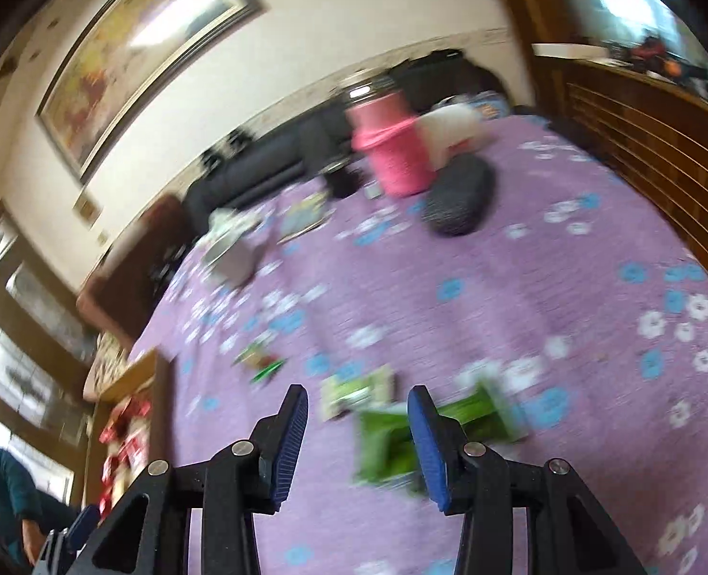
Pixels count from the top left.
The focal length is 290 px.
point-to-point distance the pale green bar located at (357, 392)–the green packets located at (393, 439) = 0.051 metres
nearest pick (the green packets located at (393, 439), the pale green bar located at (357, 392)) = the green packets
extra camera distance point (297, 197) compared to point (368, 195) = 0.119 metres
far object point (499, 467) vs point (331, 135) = point (331, 135)
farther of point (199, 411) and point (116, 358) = point (116, 358)
